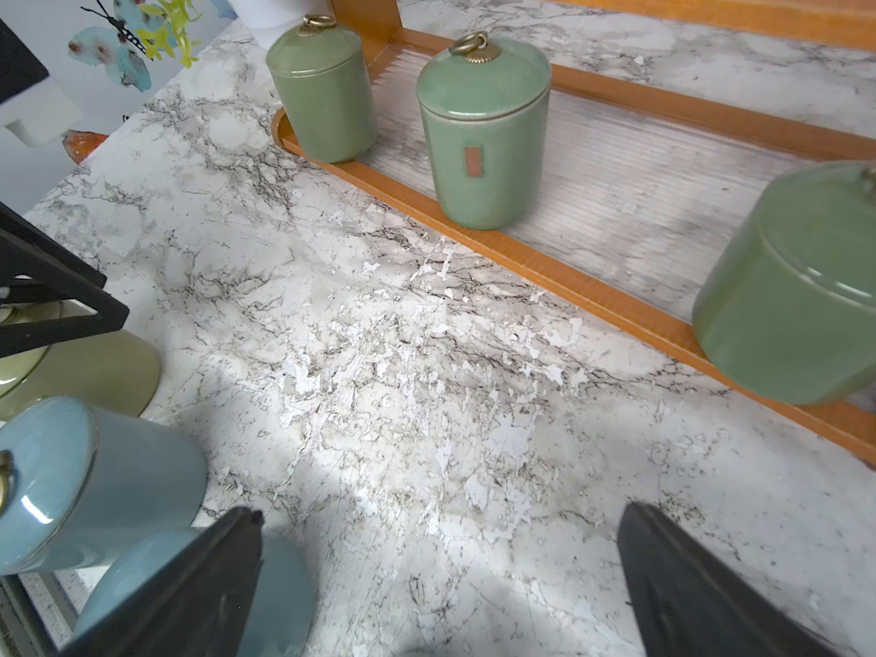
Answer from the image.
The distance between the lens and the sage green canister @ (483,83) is 21.1 centimeters.
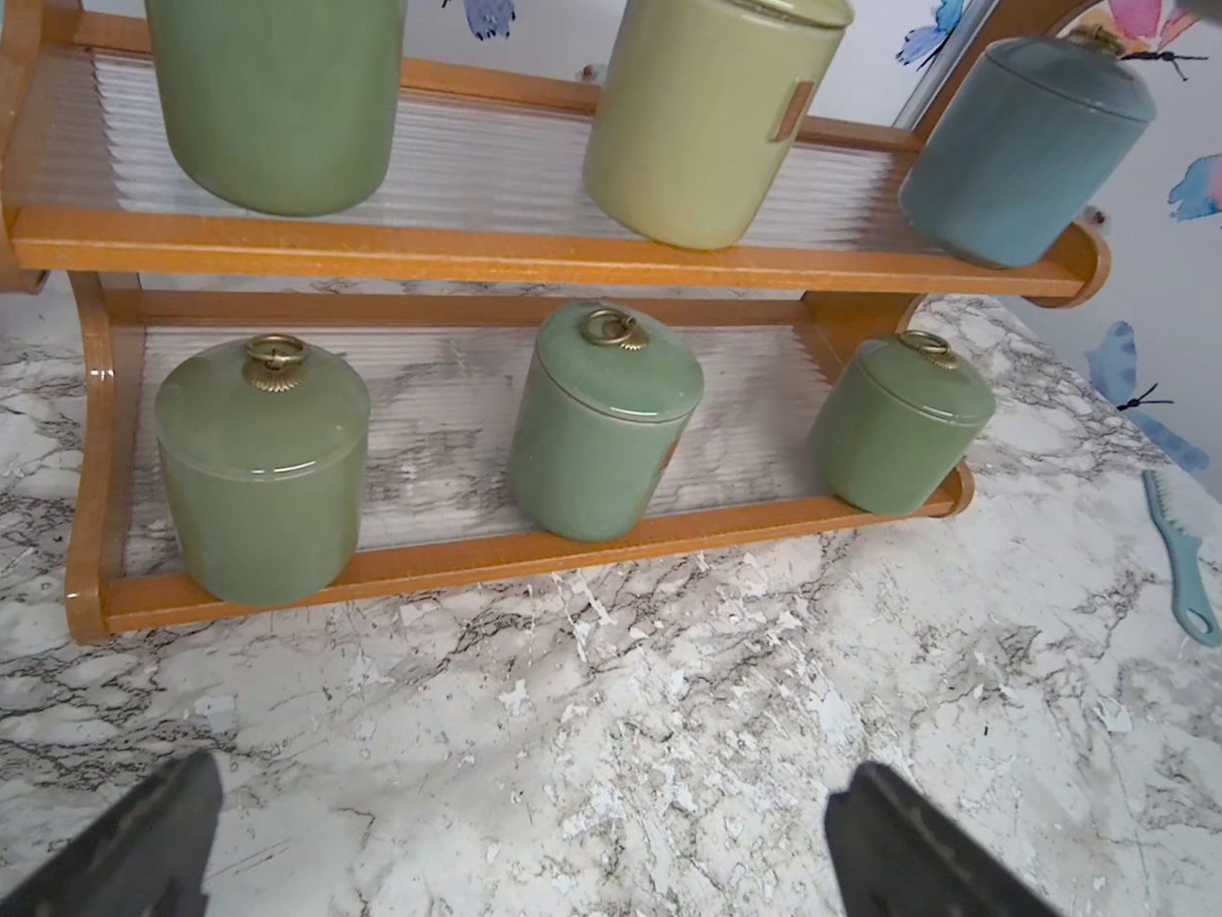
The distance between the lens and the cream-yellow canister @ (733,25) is 21.3 centimeters.
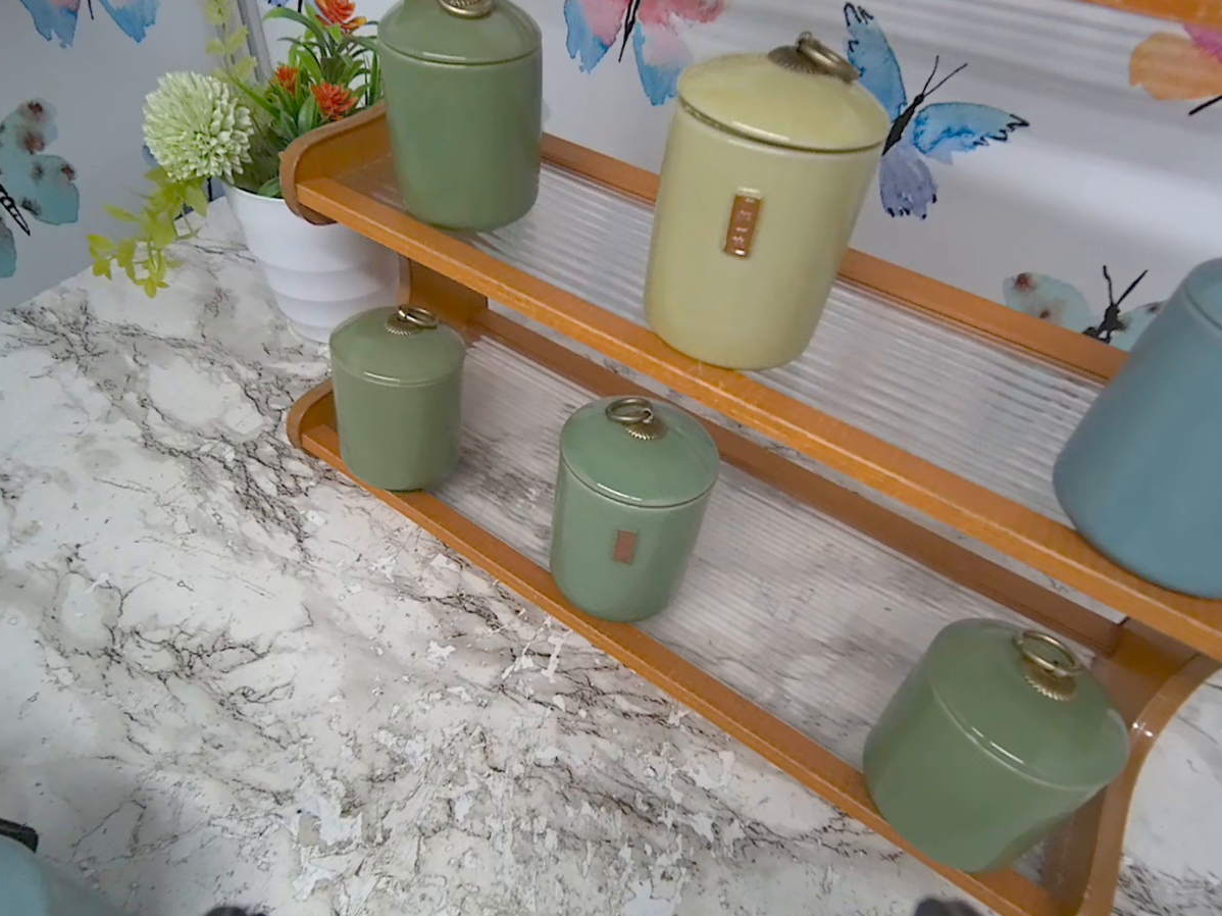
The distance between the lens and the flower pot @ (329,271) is 46.9 centimeters.
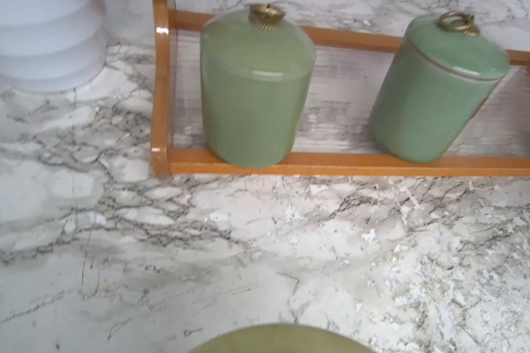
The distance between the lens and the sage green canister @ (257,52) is 18.2 centimeters.
